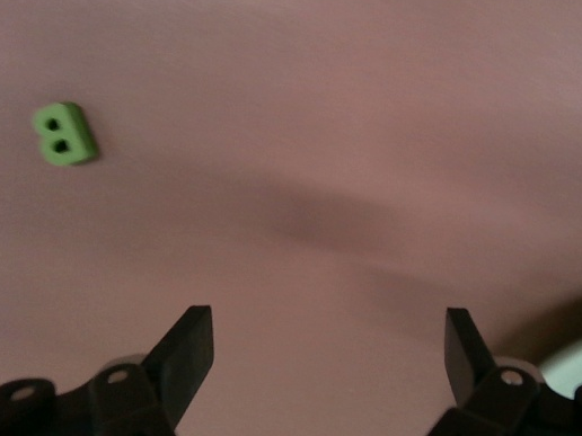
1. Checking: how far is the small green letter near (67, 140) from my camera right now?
8.9 inches from the camera.
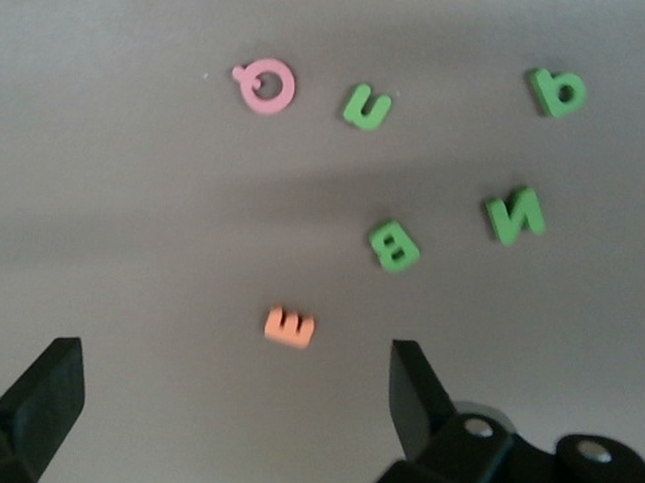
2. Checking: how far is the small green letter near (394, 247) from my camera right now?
13.4 inches from the camera.
